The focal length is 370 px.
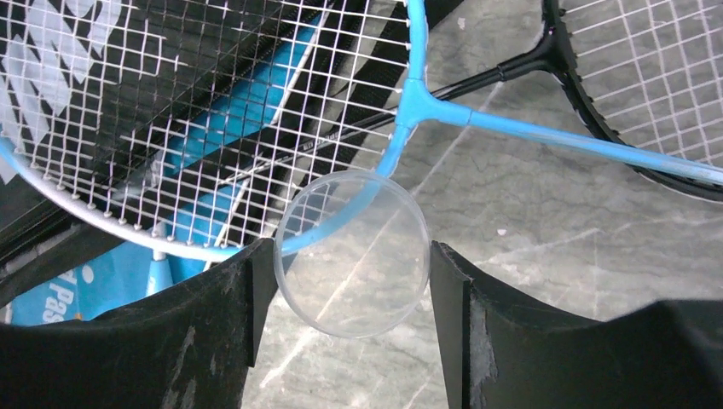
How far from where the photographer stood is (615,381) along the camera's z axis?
4.4 centimetres

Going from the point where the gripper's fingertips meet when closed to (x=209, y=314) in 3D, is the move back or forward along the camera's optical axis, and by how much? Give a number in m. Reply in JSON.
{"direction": "back", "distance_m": 0.063}

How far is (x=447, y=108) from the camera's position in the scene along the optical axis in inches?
6.36

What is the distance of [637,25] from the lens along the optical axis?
0.165m

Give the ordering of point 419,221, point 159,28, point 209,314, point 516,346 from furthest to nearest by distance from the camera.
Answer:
1. point 159,28
2. point 419,221
3. point 209,314
4. point 516,346

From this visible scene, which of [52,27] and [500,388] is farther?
[52,27]

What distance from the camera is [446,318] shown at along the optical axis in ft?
0.381

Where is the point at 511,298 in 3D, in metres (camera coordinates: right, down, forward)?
(0.033, 0.022, 0.085)

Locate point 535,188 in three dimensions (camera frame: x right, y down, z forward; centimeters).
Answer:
(8.6, -0.7, 19.0)

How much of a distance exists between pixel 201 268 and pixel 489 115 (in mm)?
186

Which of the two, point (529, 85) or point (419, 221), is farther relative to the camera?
point (529, 85)

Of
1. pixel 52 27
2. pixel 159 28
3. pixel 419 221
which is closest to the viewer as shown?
pixel 419 221

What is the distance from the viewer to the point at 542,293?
19.8cm

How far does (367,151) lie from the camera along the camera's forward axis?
0.663 ft

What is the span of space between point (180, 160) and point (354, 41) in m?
0.109

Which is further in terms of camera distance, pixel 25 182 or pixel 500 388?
pixel 25 182

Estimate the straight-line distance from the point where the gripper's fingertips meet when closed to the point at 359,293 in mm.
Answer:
19

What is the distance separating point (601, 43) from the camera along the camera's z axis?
0.169m

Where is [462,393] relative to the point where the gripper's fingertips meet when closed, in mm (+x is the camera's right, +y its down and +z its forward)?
(31, 32, -50)

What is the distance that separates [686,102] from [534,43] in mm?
73

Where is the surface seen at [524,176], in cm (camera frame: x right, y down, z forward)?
(8.0, -1.3, 19.0)

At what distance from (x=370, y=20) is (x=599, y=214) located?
151 millimetres

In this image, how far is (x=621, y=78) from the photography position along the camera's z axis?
0.556 ft

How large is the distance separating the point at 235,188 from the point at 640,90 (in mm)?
208

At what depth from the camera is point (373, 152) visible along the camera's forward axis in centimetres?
20.1

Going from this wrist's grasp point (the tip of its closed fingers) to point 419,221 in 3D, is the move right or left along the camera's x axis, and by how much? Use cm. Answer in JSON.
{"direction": "right", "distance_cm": 2.7}

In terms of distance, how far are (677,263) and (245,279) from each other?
0.204 metres
